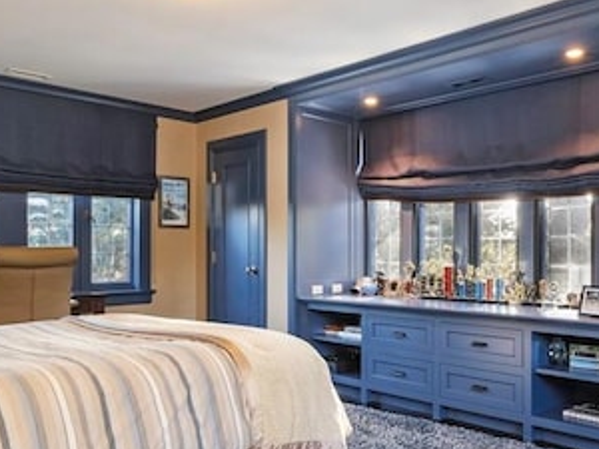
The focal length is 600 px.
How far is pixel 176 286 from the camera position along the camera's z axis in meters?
5.66

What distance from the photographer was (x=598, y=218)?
12.3ft

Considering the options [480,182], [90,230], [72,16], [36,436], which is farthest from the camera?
[90,230]

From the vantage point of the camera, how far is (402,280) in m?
4.76

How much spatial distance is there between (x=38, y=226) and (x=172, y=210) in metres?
1.20

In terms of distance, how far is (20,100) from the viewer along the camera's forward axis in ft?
15.5

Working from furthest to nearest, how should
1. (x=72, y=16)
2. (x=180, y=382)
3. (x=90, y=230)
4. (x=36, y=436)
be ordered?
(x=90, y=230) → (x=72, y=16) → (x=180, y=382) → (x=36, y=436)

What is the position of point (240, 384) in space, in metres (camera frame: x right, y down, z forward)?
(-0.19, 0.54, 1.98)

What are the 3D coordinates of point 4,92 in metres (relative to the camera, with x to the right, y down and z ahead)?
(-2.21, -0.98, 4.64)

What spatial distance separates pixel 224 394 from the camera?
6.32 feet

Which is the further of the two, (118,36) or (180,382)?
(118,36)

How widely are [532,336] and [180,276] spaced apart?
3410 mm

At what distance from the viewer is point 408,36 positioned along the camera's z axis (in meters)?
3.72

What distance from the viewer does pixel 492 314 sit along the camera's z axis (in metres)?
3.47

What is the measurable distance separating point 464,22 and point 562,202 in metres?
1.41

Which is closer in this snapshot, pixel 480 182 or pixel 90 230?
pixel 480 182

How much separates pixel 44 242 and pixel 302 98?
2381mm

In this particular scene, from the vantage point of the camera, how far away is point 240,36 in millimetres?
3742

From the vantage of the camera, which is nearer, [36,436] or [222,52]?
[36,436]

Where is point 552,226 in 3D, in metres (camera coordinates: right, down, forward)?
(1.75, 0.02, 4.04)

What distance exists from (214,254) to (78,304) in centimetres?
142

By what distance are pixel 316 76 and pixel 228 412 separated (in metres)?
3.17

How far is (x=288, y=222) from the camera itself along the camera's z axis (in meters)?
4.79
